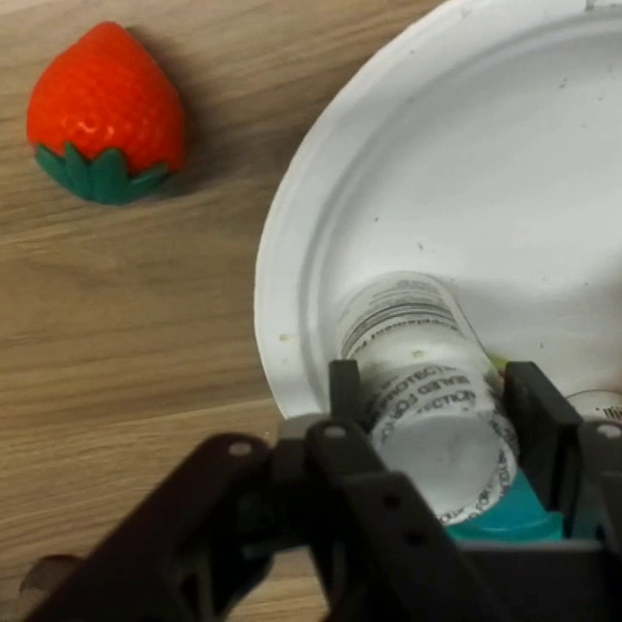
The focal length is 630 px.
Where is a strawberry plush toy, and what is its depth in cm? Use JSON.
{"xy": [104, 119], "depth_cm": 16.2}
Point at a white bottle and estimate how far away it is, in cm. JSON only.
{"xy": [441, 434], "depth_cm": 14.8}
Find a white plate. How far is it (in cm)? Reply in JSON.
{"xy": [510, 149], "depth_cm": 19.9}
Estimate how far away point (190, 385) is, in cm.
25.3
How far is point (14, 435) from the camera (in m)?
0.270
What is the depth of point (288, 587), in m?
0.311
